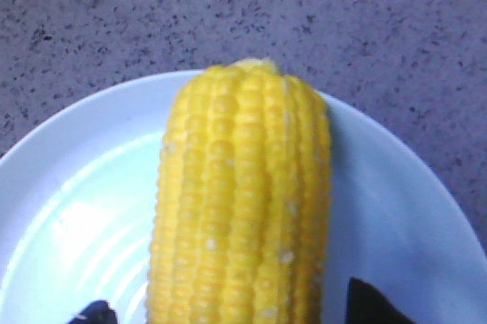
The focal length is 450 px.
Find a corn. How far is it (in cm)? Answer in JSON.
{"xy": [240, 236], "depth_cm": 11.1}
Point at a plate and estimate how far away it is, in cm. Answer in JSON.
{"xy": [50, 236], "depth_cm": 16.6}
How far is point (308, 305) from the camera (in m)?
0.115
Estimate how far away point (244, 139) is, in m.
0.117
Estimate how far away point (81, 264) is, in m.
0.165
